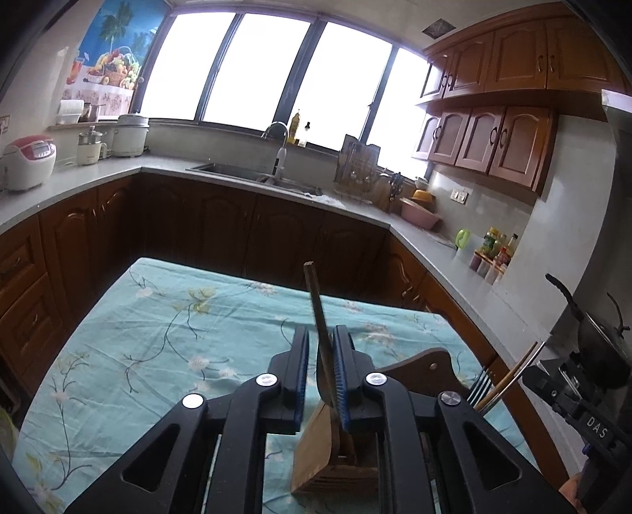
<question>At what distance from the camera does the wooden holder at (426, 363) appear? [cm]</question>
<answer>16.1 cm.</answer>
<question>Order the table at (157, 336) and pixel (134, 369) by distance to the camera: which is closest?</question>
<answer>Pixel (134, 369).</answer>
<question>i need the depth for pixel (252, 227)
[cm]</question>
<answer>130.6 cm.</answer>
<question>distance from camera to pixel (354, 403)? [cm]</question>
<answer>7.0 cm.</answer>
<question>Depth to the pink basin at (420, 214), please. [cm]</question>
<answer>169.4 cm.</answer>
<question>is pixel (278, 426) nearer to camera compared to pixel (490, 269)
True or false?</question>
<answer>True.</answer>
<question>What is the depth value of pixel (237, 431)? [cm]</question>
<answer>5.3 cm.</answer>
